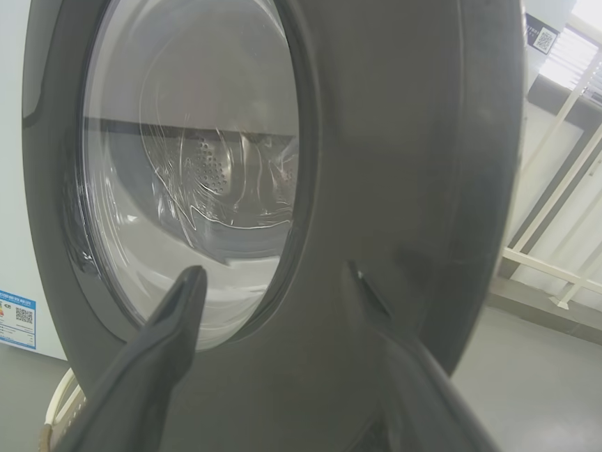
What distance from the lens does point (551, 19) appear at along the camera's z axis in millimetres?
381

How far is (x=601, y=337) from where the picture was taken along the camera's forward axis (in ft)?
5.202

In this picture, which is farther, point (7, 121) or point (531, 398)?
point (531, 398)

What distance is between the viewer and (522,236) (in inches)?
60.81

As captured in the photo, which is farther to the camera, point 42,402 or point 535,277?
point 535,277

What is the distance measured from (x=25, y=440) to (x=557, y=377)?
1511 mm

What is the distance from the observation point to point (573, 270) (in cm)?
162.5

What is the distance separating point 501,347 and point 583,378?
1.160 ft

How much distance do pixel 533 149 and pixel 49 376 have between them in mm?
1716

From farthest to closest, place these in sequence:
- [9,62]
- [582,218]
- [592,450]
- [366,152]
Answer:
1. [582,218]
2. [592,450]
3. [9,62]
4. [366,152]

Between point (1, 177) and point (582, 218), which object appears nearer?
point (1, 177)

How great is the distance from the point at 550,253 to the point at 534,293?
0.215 m

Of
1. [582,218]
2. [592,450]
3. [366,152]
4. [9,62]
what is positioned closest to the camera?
[366,152]

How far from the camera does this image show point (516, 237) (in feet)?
5.075

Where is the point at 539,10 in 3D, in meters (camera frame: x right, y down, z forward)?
(0.260, -0.235, 0.376)

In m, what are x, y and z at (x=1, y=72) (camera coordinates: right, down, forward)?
(-0.343, -0.176, 0.365)

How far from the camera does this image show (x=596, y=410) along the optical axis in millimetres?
1087

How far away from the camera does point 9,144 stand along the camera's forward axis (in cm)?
39.5

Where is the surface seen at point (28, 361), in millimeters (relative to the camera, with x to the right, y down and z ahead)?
(-465, 232, 539)

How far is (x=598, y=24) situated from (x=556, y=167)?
53.8 centimetres

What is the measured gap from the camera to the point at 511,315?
1515 mm

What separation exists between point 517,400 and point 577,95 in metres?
1.155

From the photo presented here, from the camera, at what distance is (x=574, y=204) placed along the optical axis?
150.9 cm
